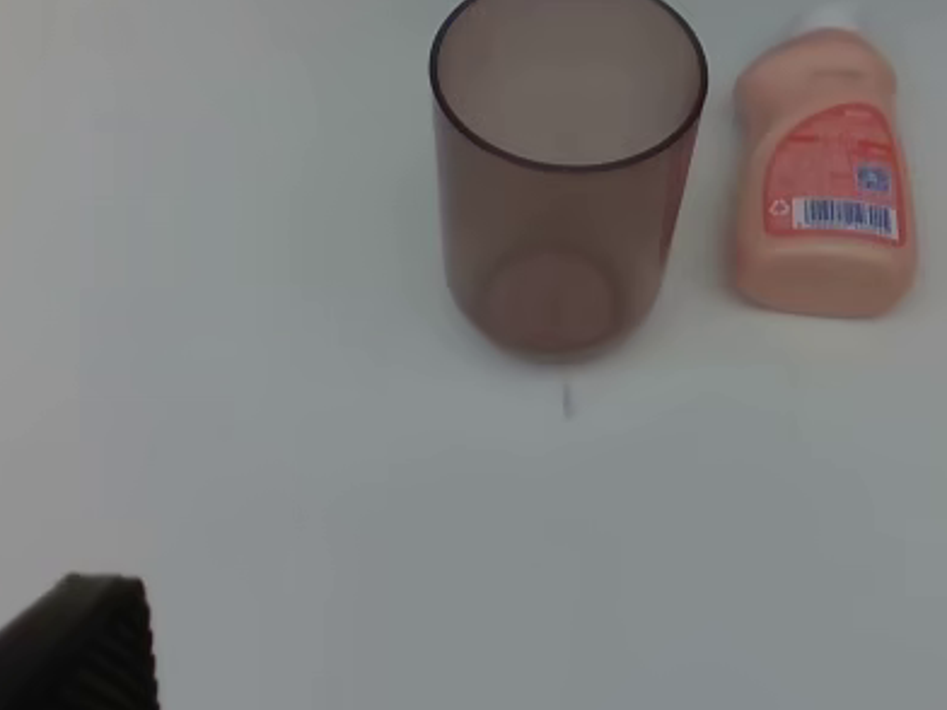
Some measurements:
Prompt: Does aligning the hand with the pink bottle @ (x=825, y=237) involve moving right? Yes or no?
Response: yes

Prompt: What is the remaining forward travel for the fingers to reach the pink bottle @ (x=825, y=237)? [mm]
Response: Something like 283 mm.

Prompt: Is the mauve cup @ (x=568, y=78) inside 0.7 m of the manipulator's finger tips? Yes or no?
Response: yes

